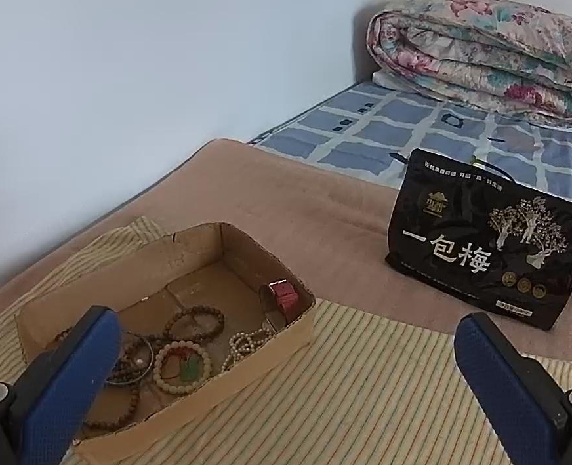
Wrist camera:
How far from the camera would you say pixel [36, 162] is? -> roughly 0.459 metres
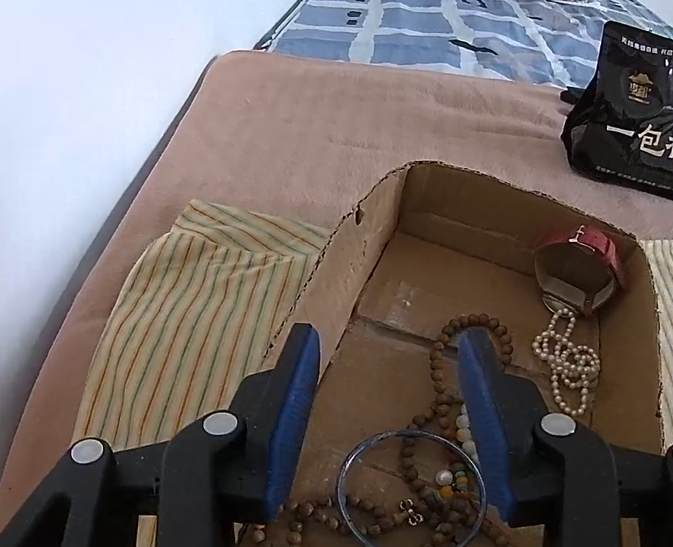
How far from the camera would you say pixel [51, 165] is? -> roughly 0.261 metres
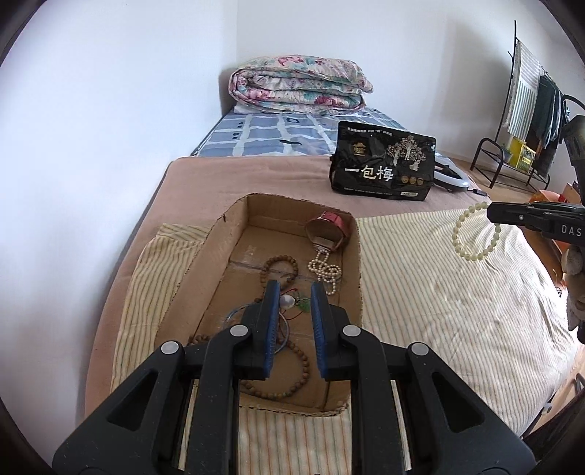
How far from the camera would you say pixel [468, 168] is? -> roughly 1.611 metres
